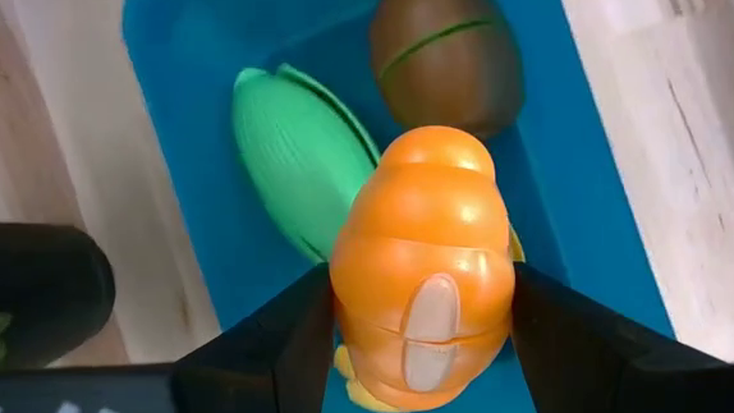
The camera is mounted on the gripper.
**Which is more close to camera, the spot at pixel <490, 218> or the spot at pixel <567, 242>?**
spot at pixel <490, 218>

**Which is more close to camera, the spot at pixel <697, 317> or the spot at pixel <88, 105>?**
spot at pixel <697, 317>

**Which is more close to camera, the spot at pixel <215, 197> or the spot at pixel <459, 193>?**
spot at pixel <459, 193>

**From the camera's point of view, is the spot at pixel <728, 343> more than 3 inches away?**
Yes.

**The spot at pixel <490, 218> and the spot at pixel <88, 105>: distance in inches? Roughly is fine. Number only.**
9

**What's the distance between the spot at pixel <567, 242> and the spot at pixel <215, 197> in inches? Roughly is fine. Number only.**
5

